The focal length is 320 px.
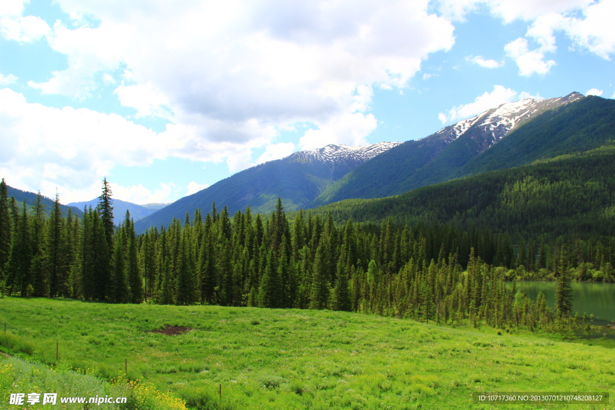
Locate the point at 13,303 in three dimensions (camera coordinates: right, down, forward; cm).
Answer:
(-3043, 1019, 3331)

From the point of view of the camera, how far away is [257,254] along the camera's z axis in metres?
79.4

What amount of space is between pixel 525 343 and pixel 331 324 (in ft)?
73.1

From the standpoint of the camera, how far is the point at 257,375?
2109cm

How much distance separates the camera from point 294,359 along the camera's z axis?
26.0 meters

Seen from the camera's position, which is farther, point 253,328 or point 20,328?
point 253,328

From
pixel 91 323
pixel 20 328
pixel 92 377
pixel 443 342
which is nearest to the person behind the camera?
pixel 92 377

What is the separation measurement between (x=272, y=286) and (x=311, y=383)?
4139cm

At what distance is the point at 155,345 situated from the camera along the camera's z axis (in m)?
26.9

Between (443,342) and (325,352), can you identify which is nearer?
(325,352)

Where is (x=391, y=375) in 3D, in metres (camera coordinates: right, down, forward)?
(5.90, 12.01, 22.67)

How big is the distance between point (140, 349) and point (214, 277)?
4261 cm

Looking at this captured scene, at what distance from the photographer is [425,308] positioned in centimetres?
7731

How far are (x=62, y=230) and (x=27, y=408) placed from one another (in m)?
58.2

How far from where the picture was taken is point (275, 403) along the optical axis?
52.9 feet

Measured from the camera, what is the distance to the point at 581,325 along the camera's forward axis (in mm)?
70750

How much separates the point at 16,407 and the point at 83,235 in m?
52.5

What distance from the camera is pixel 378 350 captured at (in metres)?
30.7

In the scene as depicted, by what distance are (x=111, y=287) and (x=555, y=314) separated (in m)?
95.3

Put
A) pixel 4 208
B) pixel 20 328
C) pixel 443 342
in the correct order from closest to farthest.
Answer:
1. pixel 20 328
2. pixel 443 342
3. pixel 4 208

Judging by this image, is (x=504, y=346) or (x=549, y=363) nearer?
(x=549, y=363)

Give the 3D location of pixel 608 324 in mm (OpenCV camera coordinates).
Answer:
(67377, 26736, 72000)

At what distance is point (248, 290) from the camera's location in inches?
2793
